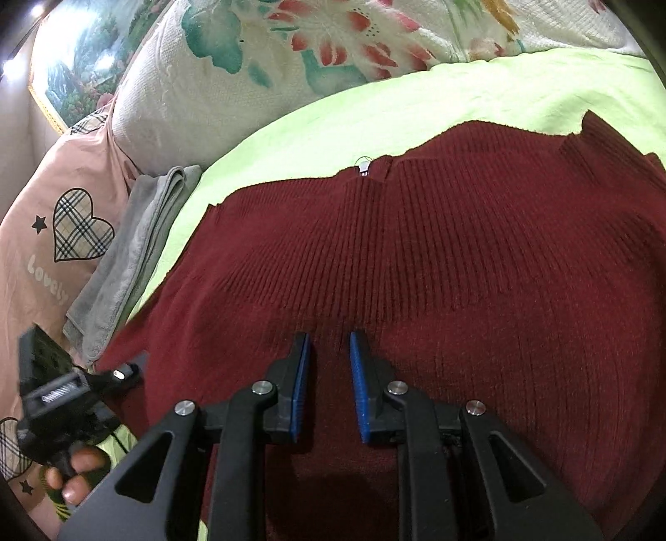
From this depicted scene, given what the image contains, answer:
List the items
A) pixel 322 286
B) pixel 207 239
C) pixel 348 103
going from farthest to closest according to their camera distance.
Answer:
pixel 348 103, pixel 207 239, pixel 322 286

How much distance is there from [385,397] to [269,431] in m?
0.038

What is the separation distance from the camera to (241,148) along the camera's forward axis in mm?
396

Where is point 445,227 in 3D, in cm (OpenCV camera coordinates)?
(5.9, -2.5, 12.1)

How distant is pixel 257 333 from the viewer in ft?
0.431

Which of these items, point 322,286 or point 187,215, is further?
point 187,215

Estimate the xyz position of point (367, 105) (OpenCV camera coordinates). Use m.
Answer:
(0.045, -0.204, 0.259)

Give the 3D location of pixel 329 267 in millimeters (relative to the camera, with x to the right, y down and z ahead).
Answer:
(0, -5, 136)

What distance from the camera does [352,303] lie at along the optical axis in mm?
123

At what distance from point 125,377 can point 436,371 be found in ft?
0.679

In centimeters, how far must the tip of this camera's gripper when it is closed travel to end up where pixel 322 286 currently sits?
3.2

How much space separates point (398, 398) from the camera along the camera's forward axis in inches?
2.87

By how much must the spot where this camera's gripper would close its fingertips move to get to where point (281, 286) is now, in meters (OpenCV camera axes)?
(-0.028, -0.031, 0.012)

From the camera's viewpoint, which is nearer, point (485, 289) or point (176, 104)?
point (485, 289)

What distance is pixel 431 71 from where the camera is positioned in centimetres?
23.7

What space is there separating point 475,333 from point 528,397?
3.7cm

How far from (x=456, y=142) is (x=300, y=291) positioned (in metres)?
0.145

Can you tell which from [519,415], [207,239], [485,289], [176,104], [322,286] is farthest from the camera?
[176,104]

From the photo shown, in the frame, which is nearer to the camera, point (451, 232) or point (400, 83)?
point (451, 232)

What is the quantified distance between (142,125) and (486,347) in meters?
0.693

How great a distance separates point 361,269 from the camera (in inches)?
5.10

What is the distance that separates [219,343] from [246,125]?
40.8cm

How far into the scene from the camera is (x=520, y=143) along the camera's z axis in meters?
0.122

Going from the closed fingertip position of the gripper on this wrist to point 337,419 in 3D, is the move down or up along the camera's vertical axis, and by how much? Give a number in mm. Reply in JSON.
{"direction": "down", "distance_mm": 22}

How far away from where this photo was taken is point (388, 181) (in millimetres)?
156

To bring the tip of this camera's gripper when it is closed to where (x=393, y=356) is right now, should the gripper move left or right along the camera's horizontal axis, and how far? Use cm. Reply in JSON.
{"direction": "right", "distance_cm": 2.6}

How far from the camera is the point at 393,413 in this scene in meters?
0.071
